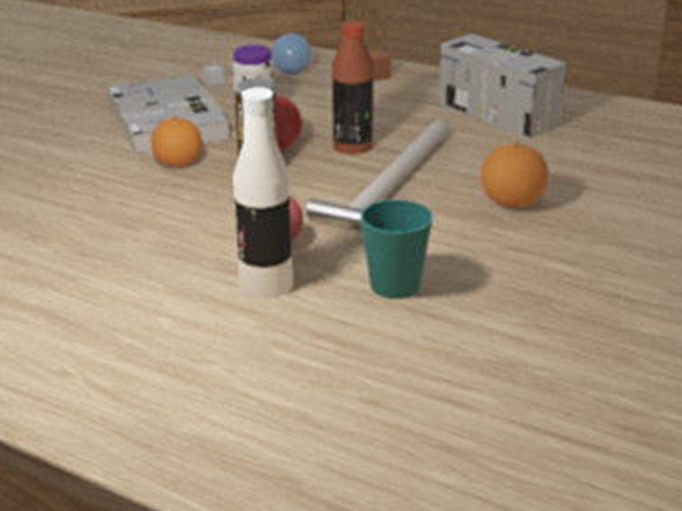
Camera distance of the cup @ (396,250)? Answer in a sentence.

Relative to the camera, the cup @ (396,250) sits at a depth of 1.16 m.

How far off is the box @ (502,84) from whoever took this picture? Answer in a sentence.

The range from the camera to the box @ (502,84) is 1.57 m.

I need to know which of the bottle @ (263,205) and the surface at (172,84) is farther from the camera. Answer in a sentence.

Looking at the bottle @ (263,205) and the surface at (172,84), the one further back is the surface at (172,84).

What's the depth of the surface at (206,207) in this frame? Answer in a sentence.

The depth of the surface at (206,207) is 1.39 m.

Between the bottle @ (263,205) and the cup @ (396,250), how far is it? Answer in a sentence.

The direct distance between the cup @ (396,250) and the bottle @ (263,205) works out to 0.15 m.

Check whether the distance from the camera to the surface at (553,73) is below 4 m. Write 1 for yes and 0 for no.

1

How far is the surface at (553,73) located from the box @ (502,84)? Answer in a sentence.

The surface at (553,73) and the box @ (502,84) are 0.07 m apart.

What is the distance between the camera and the surface at (495,176)? Answer in a sentence.

The estimated depth of the surface at (495,176) from the camera is 1.34 m.

